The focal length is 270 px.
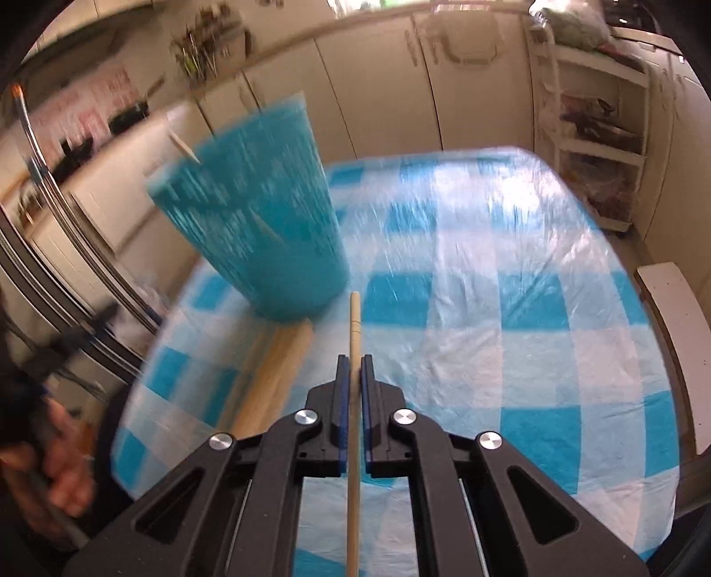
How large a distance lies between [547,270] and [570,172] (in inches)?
30.24

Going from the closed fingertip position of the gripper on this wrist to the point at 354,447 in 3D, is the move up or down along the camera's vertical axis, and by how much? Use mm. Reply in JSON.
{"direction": "down", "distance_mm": 27}

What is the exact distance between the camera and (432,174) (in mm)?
328

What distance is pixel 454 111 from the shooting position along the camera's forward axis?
2.505ft

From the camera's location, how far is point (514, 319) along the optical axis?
0.565 feet

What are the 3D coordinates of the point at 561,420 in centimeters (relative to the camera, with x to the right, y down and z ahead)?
(12.3, 7.3, 11.6)

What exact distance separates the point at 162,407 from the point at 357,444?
223 millimetres

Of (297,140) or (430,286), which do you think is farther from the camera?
(430,286)

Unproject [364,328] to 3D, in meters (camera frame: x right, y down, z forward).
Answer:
(0.007, 0.024, 0.209)

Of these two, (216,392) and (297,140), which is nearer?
(297,140)

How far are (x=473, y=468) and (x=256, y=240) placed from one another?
0.163 m

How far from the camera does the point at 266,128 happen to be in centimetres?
12.2

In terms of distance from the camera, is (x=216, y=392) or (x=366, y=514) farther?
(x=216, y=392)

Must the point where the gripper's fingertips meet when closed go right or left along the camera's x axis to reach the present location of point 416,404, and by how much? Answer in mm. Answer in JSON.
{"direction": "right", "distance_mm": 36}

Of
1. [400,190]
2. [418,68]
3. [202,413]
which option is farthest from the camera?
[418,68]

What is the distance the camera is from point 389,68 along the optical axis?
2.305 ft

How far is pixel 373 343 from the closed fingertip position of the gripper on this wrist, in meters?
0.070

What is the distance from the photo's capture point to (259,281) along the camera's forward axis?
0.191 m

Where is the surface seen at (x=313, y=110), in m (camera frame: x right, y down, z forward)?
(-0.173, -0.769, 0.923)

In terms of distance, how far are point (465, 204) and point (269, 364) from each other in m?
0.252

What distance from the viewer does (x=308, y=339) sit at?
217 millimetres

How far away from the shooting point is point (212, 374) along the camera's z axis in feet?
0.722

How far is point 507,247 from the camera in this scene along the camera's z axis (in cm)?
21.6

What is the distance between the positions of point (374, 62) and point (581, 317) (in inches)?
39.82

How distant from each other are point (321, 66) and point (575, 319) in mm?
1110

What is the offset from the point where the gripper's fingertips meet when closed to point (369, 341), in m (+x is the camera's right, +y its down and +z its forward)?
(0.009, -0.004, 0.071)

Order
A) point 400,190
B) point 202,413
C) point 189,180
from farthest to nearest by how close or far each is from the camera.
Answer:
1. point 400,190
2. point 202,413
3. point 189,180
